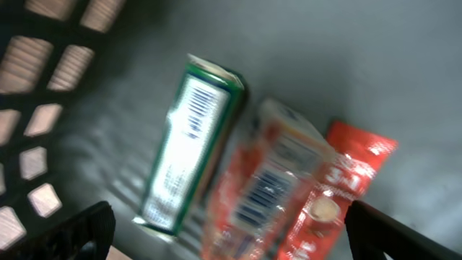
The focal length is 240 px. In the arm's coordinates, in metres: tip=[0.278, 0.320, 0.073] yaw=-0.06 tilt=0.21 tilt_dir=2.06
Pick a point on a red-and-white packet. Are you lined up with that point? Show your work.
Red-and-white packet: at (363, 148)
Going straight down, the gripper lands at: (229, 213)
Offset right in the image ≈ 0.069 m
Offset up in the image ≈ 0.014 m
Image right, in the arm's axes = (cos(yaw), sin(yaw)) = (cos(-0.06), sin(-0.06)) = (0.998, -0.060)
Image up, in the arm's axes = (-sin(yaw), cos(yaw)) = (0.060, 0.998)
Move = offset right × image right + offset up × image up = 0.069 × (0.998, -0.060) + 0.014 × (0.060, 0.998) = (0.070, 0.010) m
Goal = tip + move = (0.278, 0.320) + (0.070, 0.010) = (0.348, 0.330) m
Length of the move = √(0.070² + 0.010²) = 0.071 m
Lined up (within 0.02 m)? 0.071 ≥ 0.02, so no
